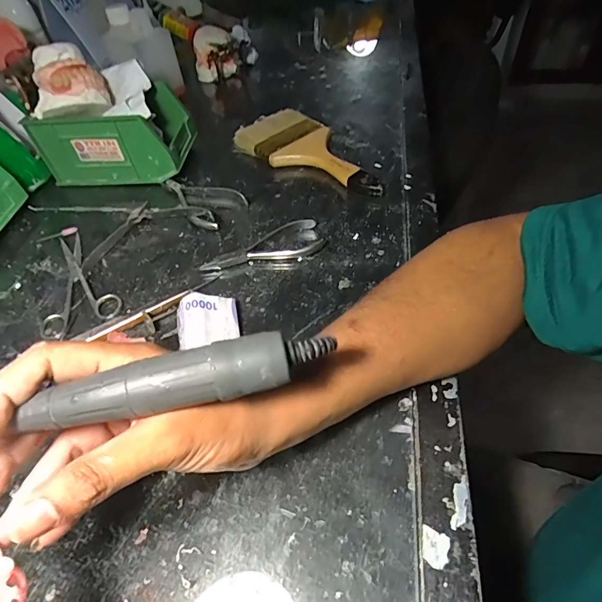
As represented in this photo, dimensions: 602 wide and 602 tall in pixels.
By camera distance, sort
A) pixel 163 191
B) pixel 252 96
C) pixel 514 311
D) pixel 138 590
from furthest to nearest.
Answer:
pixel 252 96
pixel 163 191
pixel 514 311
pixel 138 590

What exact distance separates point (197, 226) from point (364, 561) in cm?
35.3

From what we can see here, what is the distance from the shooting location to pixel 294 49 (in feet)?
4.27

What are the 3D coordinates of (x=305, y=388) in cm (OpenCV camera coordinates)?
(0.3, 5.1, 23.8)

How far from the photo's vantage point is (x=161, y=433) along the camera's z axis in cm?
18.9

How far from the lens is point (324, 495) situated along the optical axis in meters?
0.27

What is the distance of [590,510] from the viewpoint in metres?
0.28

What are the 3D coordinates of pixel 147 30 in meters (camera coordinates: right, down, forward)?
(-0.232, -0.409, 0.616)

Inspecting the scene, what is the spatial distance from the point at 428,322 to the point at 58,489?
21.9cm

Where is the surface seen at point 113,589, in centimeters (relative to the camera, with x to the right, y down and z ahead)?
(-11.1, 17.1, 24.2)

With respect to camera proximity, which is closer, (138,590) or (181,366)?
(181,366)

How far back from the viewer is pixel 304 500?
26.5cm

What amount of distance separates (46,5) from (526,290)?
0.86 meters

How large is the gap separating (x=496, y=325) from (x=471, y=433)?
90.5 centimetres

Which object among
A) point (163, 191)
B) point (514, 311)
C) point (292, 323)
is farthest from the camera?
point (163, 191)

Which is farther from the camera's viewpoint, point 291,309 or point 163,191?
point 163,191

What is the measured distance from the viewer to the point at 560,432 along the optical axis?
3.346 ft

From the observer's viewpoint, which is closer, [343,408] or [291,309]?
[343,408]

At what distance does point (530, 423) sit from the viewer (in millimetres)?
1026

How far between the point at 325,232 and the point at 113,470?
1.035 ft

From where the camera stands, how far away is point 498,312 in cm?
28.4

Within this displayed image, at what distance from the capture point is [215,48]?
0.68 metres

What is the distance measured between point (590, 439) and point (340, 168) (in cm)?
97.7
